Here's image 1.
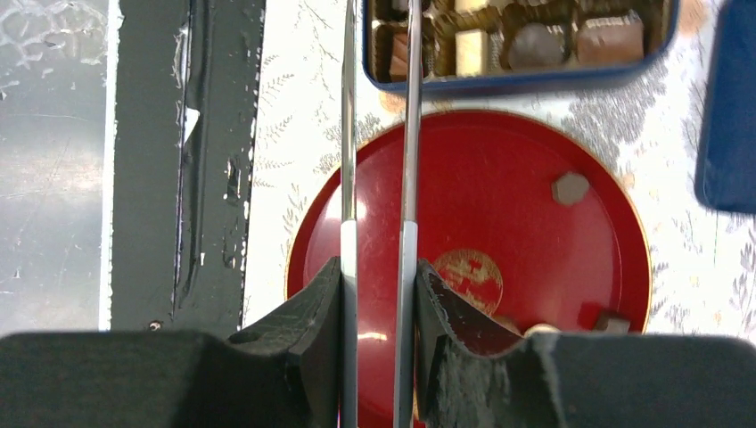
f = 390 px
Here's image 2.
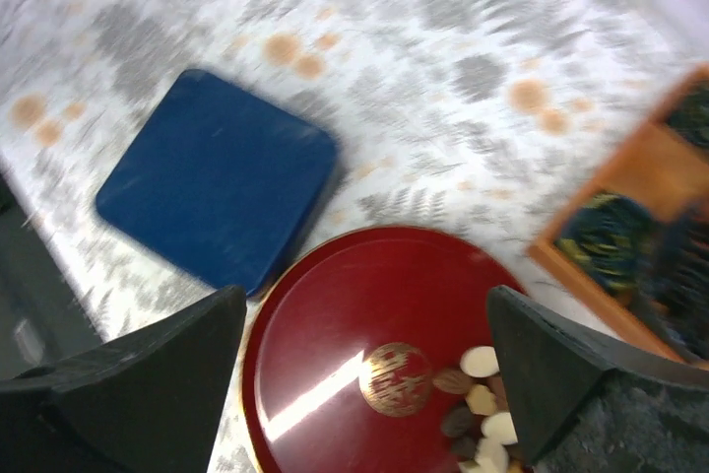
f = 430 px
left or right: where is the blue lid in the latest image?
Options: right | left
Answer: left
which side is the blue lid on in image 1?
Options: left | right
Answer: right
